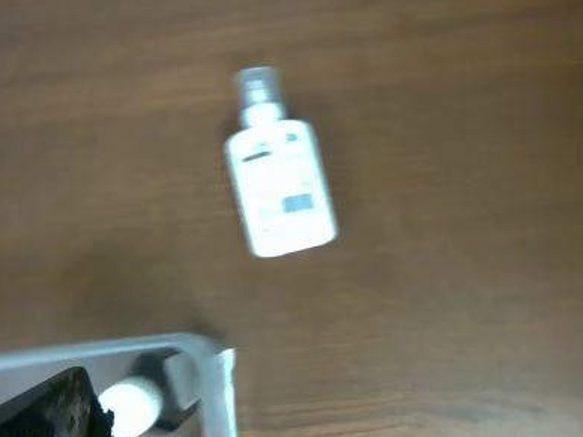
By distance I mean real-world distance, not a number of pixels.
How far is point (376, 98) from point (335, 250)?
12.9cm

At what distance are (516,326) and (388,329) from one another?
0.099 meters

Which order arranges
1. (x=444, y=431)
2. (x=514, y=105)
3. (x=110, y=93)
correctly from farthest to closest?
(x=110, y=93) → (x=514, y=105) → (x=444, y=431)

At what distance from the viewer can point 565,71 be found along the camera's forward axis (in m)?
0.386

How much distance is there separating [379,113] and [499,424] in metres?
0.259

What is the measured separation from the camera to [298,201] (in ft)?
1.180

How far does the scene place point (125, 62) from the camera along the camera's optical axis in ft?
1.374

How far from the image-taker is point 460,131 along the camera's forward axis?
1.269ft

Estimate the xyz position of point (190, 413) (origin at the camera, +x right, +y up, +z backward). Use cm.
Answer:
(-6.9, -13.5, -34.1)

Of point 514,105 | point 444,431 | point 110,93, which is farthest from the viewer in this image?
point 110,93

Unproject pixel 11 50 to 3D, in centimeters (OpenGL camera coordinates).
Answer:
(-23.5, 14.2, -42.8)

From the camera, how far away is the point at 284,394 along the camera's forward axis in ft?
1.218

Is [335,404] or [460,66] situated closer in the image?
[335,404]

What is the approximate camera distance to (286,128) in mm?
369

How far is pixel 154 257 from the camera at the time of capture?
394mm

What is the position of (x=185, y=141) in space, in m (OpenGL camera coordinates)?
(-0.085, 0.062, -0.405)

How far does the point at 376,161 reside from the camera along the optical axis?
0.389 meters

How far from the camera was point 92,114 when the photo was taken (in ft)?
1.362

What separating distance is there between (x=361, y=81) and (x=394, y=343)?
0.695 ft

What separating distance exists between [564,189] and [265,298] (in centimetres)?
25.3

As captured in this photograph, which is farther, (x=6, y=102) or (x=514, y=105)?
(x=6, y=102)

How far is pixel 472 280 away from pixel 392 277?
0.204 ft

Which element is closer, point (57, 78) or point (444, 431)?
point (444, 431)
